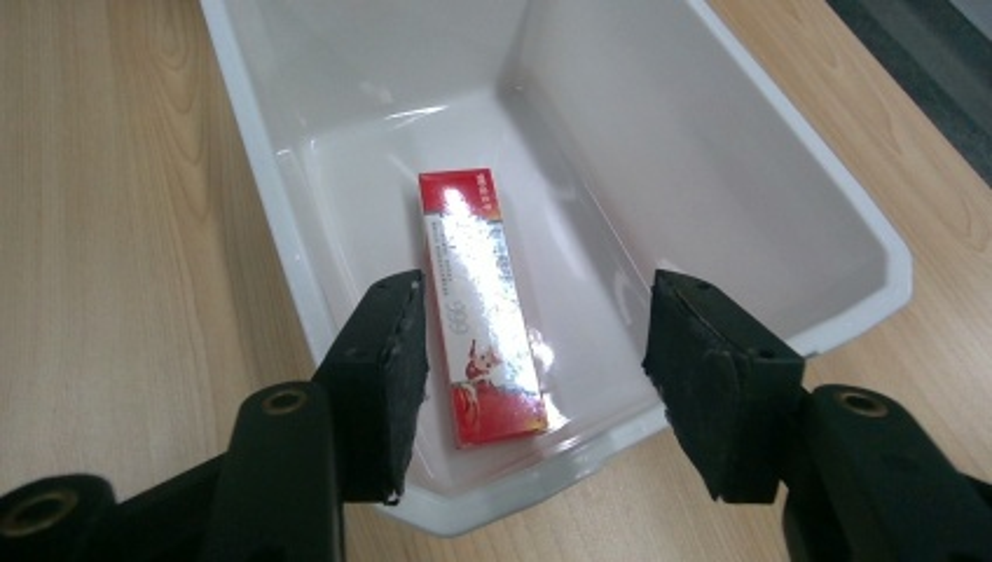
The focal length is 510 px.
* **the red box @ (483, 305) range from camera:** 0.249m
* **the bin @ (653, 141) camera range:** 0.253m
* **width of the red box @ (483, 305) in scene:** 0.040m
